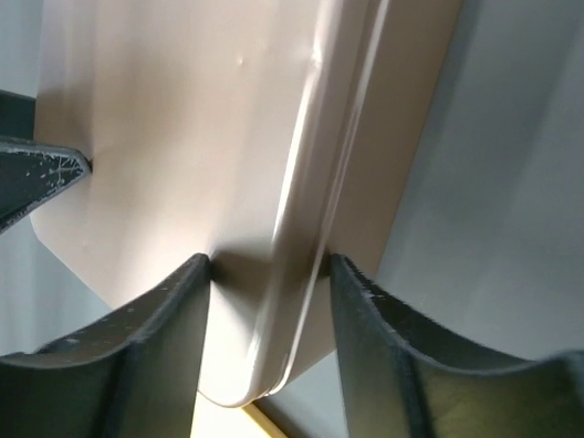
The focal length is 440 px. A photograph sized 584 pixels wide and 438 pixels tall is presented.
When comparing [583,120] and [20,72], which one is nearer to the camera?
[583,120]

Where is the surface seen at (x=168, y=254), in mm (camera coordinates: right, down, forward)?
(-47, 14, 164)

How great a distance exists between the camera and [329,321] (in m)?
0.156

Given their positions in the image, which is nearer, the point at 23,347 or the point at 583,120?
the point at 583,120

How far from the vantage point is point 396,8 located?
116 mm

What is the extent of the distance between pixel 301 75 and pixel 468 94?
0.233 feet

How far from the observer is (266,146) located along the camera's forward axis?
0.125 meters

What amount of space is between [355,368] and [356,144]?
0.204 ft

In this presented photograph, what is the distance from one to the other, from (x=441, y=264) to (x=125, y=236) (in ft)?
0.424

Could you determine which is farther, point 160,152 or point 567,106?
point 160,152

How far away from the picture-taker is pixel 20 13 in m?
0.369

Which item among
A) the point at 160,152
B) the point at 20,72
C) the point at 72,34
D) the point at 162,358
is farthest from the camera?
the point at 20,72

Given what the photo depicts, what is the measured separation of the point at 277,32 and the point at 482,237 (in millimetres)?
102

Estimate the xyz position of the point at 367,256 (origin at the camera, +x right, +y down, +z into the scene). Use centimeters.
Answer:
(2.9, 1.4, 17.0)

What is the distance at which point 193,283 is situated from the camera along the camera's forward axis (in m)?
0.115

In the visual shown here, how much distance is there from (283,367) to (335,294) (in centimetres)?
3.4

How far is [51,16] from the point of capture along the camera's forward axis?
19.8 cm

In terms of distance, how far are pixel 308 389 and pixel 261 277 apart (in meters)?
0.119

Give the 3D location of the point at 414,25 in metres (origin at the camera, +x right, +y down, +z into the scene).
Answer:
(0.037, -0.058, 0.128)

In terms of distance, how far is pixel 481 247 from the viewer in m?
0.159

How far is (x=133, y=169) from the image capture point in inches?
6.71

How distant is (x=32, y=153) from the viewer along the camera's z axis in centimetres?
17.8

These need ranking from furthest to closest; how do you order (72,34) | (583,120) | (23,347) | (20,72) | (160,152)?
(23,347) > (20,72) > (72,34) > (160,152) > (583,120)
